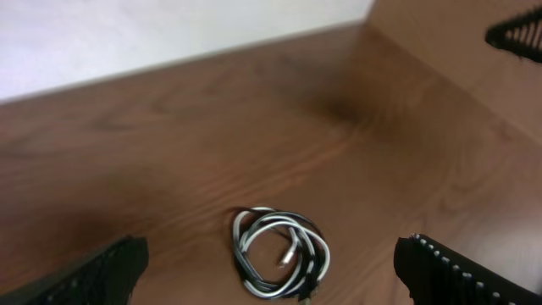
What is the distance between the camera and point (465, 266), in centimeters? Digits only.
6.9

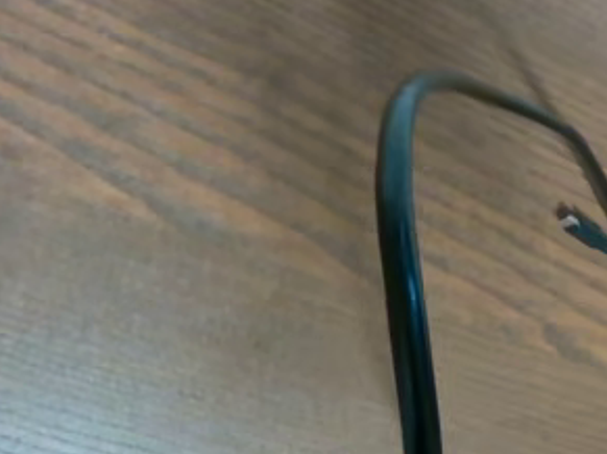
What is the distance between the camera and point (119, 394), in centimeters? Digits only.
26.3

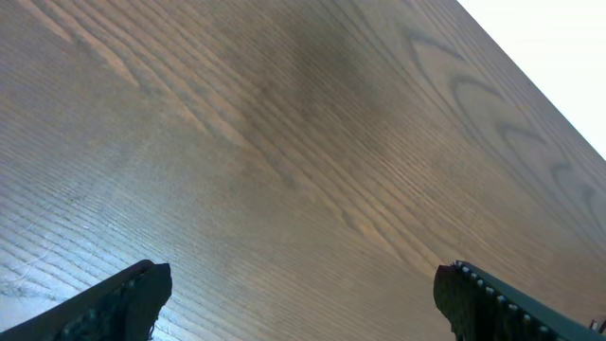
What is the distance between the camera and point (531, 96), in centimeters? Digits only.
47.4

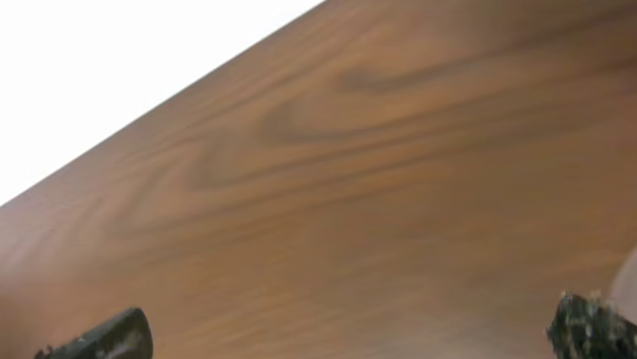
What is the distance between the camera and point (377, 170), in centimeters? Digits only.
27.2

